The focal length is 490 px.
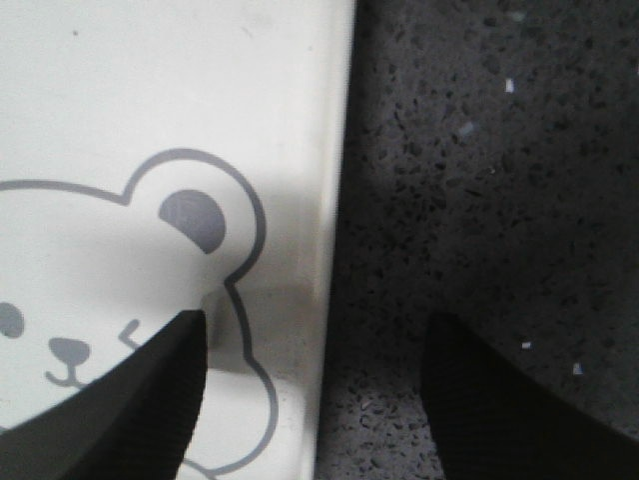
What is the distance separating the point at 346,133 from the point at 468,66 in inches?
1.14

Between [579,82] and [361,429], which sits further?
[361,429]

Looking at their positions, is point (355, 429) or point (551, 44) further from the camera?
point (355, 429)

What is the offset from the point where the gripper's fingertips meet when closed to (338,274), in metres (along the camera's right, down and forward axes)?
(0.005, -0.017, 0.003)

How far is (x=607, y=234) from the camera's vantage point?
4.34 inches

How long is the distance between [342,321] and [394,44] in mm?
68

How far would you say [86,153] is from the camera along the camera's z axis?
12.1cm

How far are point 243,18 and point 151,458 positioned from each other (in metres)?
0.086

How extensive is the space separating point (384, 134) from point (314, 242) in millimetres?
30

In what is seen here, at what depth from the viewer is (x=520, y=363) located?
123 mm

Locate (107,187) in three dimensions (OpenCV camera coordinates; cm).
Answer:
(-5.3, -0.9, 12.3)

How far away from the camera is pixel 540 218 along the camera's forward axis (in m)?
0.111

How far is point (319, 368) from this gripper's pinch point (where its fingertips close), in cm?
1.3

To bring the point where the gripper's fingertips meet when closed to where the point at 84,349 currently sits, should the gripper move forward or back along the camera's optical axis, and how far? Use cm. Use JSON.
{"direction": "forward", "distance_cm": 1.9}

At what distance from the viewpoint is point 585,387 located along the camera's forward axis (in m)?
0.123

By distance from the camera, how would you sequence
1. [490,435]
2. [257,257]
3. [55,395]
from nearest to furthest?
[490,435]
[257,257]
[55,395]

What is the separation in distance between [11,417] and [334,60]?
0.143m

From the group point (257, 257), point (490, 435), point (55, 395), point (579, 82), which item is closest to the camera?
point (490, 435)

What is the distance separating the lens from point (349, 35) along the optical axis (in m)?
0.104

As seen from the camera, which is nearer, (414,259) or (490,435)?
(490,435)

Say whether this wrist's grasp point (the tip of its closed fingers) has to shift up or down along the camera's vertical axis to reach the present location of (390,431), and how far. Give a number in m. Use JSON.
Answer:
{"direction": "down", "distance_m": 0.027}

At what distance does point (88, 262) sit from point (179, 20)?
66mm

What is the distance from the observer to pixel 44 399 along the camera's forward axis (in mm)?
147

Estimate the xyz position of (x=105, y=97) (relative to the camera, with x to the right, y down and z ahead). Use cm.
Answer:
(-5.0, -2.9, 11.6)

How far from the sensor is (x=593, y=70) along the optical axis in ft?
0.330

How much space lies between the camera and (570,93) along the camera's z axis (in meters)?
0.103

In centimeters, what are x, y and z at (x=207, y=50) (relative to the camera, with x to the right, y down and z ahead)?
(-2.5, -3.8, 10.9)
